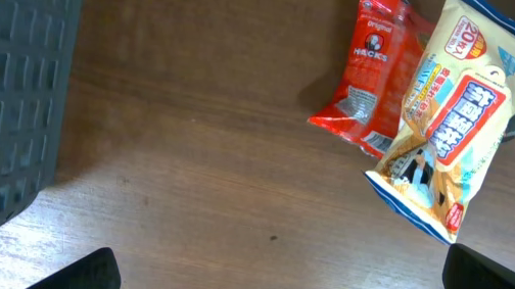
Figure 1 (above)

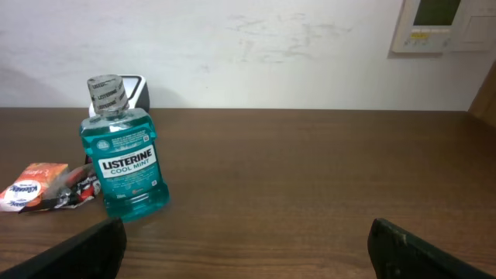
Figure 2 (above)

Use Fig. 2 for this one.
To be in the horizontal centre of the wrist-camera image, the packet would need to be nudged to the right.
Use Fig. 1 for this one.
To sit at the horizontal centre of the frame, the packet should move left.
